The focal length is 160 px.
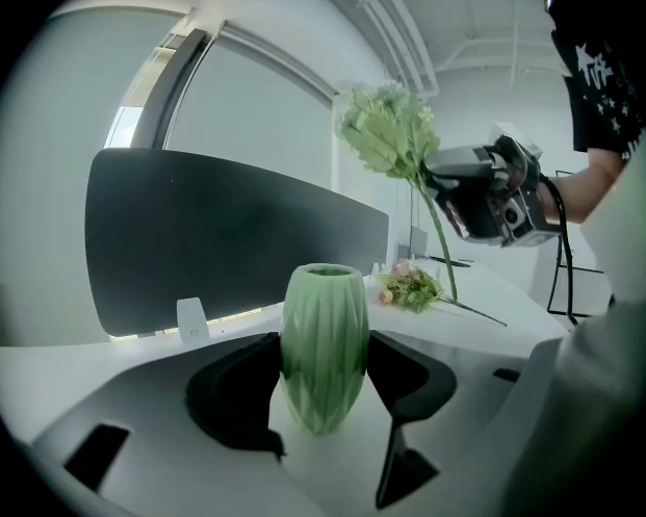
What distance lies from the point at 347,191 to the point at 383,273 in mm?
504

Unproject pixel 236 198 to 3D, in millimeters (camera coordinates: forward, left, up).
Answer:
(202, 125, 88)

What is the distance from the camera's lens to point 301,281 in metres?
0.07

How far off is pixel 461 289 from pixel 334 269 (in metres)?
0.59

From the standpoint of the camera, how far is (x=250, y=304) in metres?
0.24

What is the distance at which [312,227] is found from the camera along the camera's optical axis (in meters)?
0.32

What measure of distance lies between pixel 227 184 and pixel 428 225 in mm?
1961

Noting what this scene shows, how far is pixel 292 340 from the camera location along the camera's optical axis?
0.07 metres

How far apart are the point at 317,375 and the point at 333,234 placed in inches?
12.78

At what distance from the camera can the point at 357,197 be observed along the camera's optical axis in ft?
2.25

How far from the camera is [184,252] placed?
6.42 inches

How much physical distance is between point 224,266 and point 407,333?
0.988 ft

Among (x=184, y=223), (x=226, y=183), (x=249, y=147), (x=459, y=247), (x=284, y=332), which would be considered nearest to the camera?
(x=284, y=332)

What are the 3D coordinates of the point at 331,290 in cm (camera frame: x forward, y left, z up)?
(7.0, -0.4, -1.5)

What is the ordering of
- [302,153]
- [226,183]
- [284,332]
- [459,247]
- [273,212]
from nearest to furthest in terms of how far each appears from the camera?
[284,332] → [226,183] → [273,212] → [302,153] → [459,247]

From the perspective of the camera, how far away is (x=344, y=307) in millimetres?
70

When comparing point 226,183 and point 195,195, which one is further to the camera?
point 226,183

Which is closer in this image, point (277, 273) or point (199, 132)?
point (277, 273)

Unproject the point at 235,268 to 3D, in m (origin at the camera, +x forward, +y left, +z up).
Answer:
(0.218, 0.131, -0.016)

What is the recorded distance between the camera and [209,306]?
194 millimetres

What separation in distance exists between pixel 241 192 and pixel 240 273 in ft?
0.40

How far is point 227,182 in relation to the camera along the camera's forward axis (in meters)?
0.19

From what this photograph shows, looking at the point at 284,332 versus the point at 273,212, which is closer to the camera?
the point at 284,332
